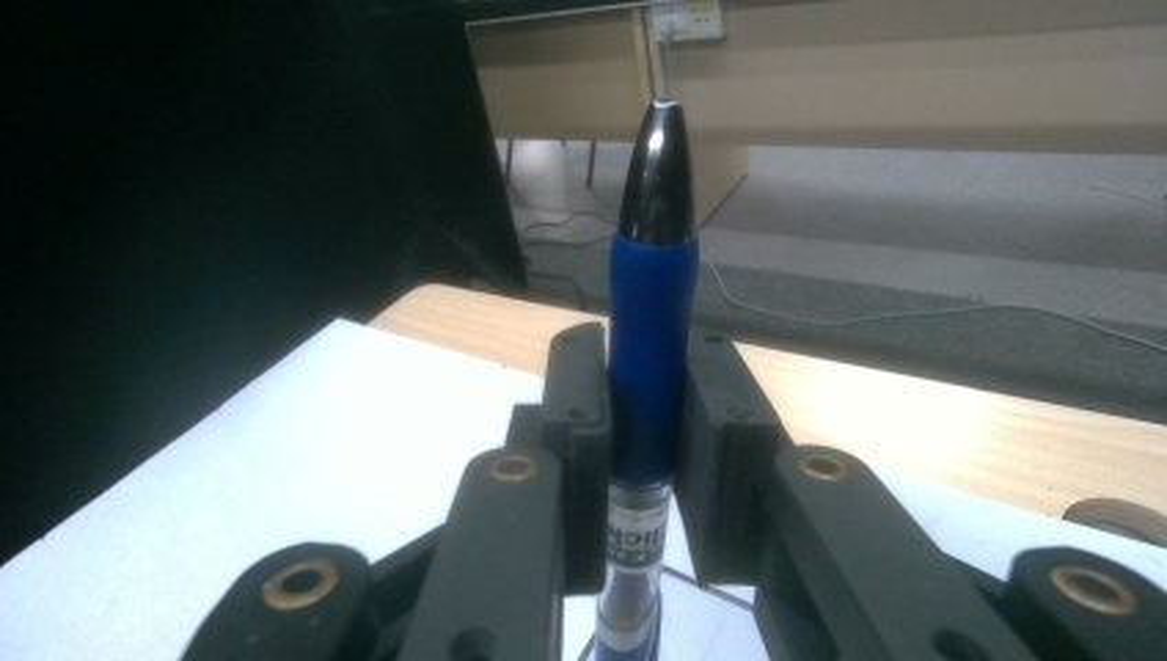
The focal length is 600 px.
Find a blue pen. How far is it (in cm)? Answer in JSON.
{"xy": [653, 243], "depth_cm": 8.0}
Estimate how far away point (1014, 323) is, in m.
1.345
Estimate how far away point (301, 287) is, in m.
1.123
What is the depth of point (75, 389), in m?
0.817
